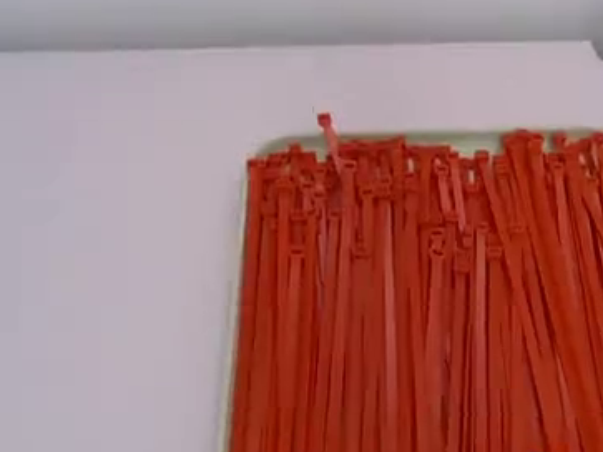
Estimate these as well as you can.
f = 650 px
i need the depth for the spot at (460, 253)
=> around 37.1 centimetres
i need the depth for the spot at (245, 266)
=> around 38.1 centimetres
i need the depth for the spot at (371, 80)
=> around 50.9 centimetres
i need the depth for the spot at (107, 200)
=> around 44.0 centimetres
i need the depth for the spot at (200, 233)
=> around 41.3 centimetres
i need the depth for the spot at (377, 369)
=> around 32.9 centimetres
